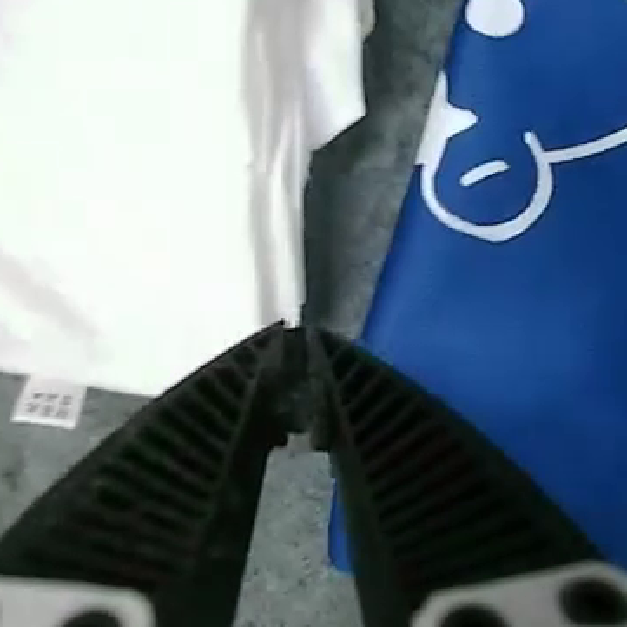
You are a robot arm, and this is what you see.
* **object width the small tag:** 17 millimeters
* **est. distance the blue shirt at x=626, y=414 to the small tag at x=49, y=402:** 145 millimeters
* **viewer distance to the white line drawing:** 174 millimeters
